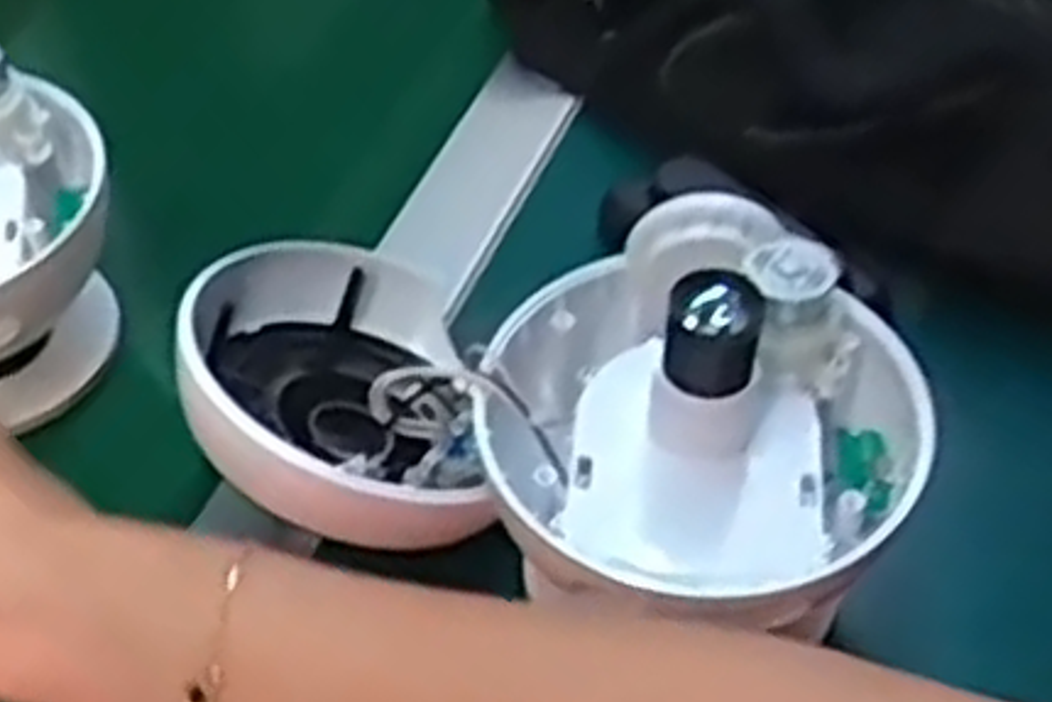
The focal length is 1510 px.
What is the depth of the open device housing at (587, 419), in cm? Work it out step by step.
Endpoints: (179, 328), (938, 443)
Real size ~ 22.1 cm
Size in the image = sqrt((938 - 179)**2 + (443 - 328)**2) = 768 px
Depth = focal length * real size / size in the image = 1510 * 22.1 / 768 = 43.5 cm
